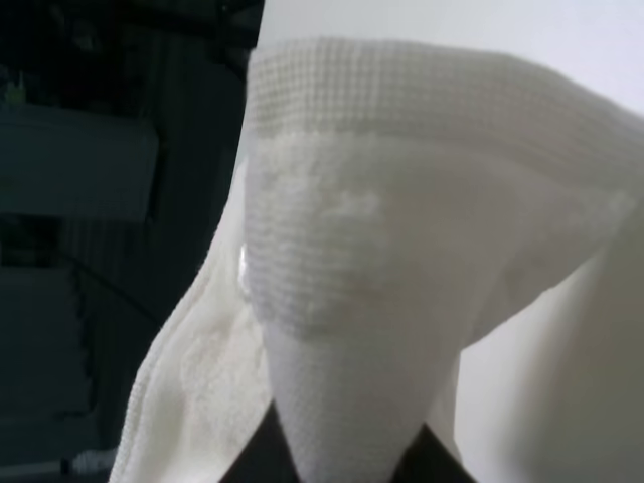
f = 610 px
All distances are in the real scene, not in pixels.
the spot at pixel column 541, row 423 distance from the spot at pixel column 516, row 19	12.8cm
camera range to the spot at pixel column 603, row 313	17.2cm
camera depth of the spot at pixel column 561, row 65	18.5cm
shallower of the spot at pixel column 419, row 447 and the spot at pixel column 477, row 431	the spot at pixel column 419, row 447
the spot at pixel column 549, row 445 depth (from camera)	19.0cm
depth reading for the spot at pixel column 541, row 423	19.3cm
